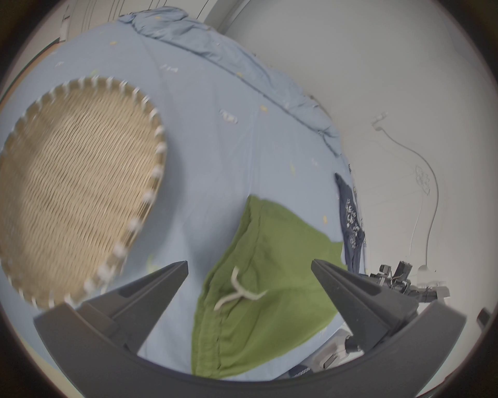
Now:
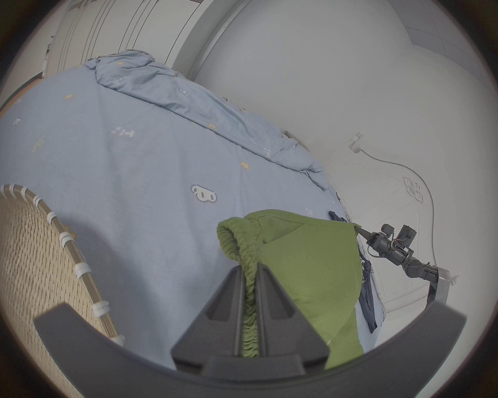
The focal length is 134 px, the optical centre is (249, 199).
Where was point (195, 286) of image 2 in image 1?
[213, 166]
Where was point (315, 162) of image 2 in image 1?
[331, 126]
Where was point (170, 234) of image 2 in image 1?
[202, 132]
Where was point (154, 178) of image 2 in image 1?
[194, 99]
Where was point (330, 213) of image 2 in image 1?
[336, 175]
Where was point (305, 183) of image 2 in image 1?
[318, 142]
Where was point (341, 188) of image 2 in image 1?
[355, 161]
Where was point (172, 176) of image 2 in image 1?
[206, 100]
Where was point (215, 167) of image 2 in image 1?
[239, 103]
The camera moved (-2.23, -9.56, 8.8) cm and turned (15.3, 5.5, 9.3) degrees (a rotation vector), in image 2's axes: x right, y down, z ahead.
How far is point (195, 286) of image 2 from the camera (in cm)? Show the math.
In image 1: (213, 166)
Lens distortion: too large to triangulate
Depth ≈ 14.6 cm
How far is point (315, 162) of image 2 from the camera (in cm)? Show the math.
In image 1: (331, 126)
Lens distortion: too large to triangulate
Depth ≈ 78.7 cm
